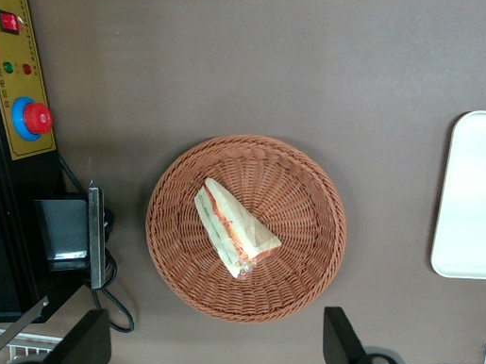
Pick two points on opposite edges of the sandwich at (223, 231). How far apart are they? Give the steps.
Real size ≈ 6.9 cm
Edge pixels: (211, 244), (246, 209)
Size in the image = √((246 - 211)² + (244 - 209)²) = 49 px
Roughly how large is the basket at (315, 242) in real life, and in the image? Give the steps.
Real size ≈ 29.2 cm
Edge pixels: (145, 229), (345, 229)
Size in the image = 345 - 145 = 200 px
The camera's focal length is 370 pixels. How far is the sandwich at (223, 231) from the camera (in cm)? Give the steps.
Distance = focal length × real size / size in the image = 370 × 6.9 / 49 = 52.1 cm
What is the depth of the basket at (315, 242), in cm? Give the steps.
Distance = focal length × real size / size in the image = 370 × 29.2 / 200 = 54.0 cm
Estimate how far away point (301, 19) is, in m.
0.51
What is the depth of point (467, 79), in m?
0.52
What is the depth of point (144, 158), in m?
0.57
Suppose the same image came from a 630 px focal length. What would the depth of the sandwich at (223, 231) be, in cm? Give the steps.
Distance = focal length × real size / size in the image = 630 × 6.9 / 49 = 88.7 cm
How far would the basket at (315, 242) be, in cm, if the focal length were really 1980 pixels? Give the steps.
Distance = focal length × real size / size in the image = 1980 × 29.2 / 200 = 289.1 cm
